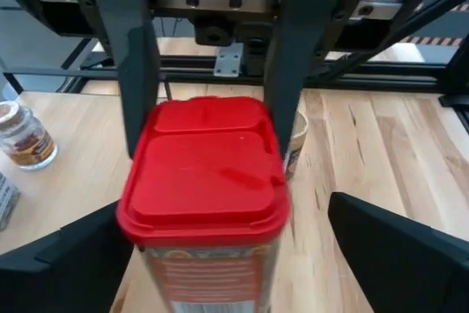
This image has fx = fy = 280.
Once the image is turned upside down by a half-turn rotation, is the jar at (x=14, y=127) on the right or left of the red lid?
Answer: right
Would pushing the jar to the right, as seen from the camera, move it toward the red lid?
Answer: yes
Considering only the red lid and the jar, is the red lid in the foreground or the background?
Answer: the foreground
